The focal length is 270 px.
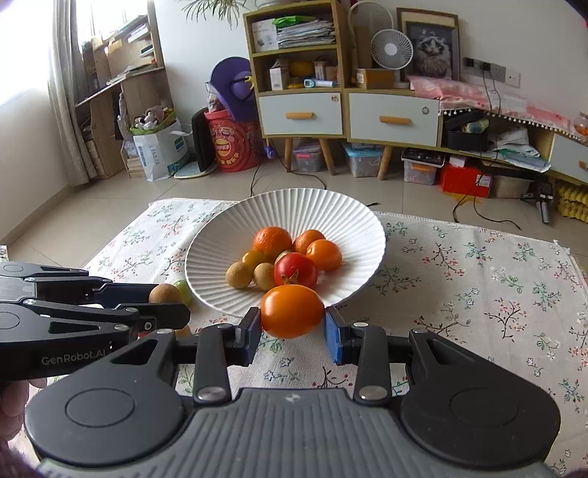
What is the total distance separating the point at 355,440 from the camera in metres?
0.04

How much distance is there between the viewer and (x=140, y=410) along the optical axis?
0.144ft

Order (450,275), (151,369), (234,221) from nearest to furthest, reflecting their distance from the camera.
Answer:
(151,369) → (450,275) → (234,221)

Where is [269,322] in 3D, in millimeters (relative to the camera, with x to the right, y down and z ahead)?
(-11, 38, 138)

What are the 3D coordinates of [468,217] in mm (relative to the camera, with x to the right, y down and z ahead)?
(662, -120, 866)

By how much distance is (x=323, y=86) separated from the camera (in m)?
0.96

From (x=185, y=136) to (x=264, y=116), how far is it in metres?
0.67

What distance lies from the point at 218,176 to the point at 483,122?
4.136ft

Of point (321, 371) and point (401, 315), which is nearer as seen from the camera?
point (321, 371)

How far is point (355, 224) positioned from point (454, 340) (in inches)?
6.46

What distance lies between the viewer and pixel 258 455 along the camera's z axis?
1.45 inches

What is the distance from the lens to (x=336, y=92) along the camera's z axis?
0.93 metres

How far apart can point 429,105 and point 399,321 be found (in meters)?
0.94

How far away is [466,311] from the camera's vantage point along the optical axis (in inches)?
8.97

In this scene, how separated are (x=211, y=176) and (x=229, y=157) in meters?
0.14

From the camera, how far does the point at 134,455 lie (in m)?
0.03

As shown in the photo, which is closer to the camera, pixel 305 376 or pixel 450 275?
pixel 305 376

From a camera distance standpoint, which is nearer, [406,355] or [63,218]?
[406,355]

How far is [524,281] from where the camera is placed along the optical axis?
235 mm

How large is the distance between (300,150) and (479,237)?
102.1 cm

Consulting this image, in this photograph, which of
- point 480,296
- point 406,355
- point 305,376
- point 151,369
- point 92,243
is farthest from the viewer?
point 92,243

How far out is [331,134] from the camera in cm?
105.8

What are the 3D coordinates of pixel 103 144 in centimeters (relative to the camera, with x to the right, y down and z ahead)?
(-147.1, -82.3, 164.9)
